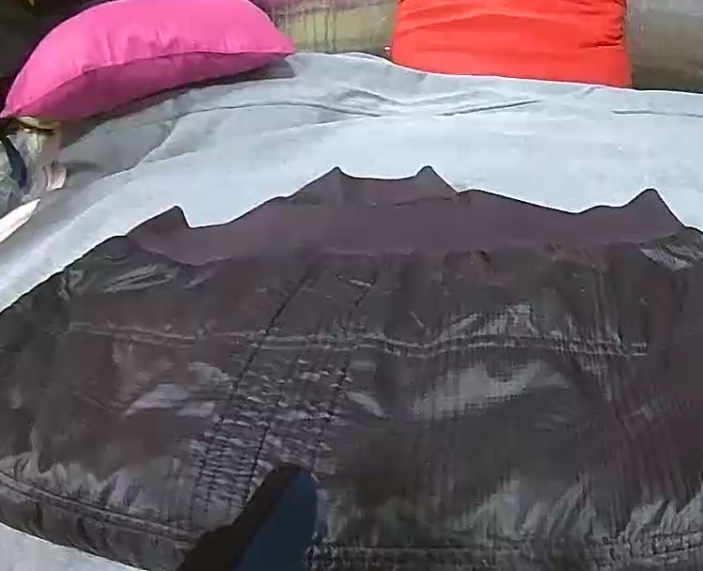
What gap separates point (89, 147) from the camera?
793 mm

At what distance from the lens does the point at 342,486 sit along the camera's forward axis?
0.739 feet

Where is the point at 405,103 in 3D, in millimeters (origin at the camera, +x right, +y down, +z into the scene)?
(66, -248, 768)

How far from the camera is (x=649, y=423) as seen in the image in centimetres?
21.3

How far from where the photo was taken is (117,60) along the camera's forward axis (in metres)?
0.683

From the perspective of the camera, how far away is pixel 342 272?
34.6 centimetres

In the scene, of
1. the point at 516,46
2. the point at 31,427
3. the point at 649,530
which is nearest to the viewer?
the point at 649,530

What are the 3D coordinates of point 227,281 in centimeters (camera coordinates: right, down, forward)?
(-8.0, -0.3, 36.6)

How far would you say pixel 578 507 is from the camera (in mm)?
193

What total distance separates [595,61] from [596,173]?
15.22 inches

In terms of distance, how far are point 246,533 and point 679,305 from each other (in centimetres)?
26.3

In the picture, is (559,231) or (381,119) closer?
(559,231)

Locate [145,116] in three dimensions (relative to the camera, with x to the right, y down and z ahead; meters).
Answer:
(-0.308, -0.236, 0.779)

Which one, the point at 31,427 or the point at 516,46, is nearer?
the point at 31,427

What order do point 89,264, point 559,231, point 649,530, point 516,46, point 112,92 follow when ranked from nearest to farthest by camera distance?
point 649,530 < point 559,231 < point 89,264 < point 112,92 < point 516,46

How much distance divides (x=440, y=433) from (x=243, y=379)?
0.337ft

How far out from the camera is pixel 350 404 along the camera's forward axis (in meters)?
0.257

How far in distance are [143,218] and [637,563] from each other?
0.580 metres

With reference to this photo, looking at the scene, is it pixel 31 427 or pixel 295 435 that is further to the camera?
pixel 31 427

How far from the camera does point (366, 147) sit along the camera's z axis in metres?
0.659

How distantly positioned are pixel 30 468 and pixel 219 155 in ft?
1.682

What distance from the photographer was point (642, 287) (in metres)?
0.289

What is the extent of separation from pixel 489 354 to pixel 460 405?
34 mm
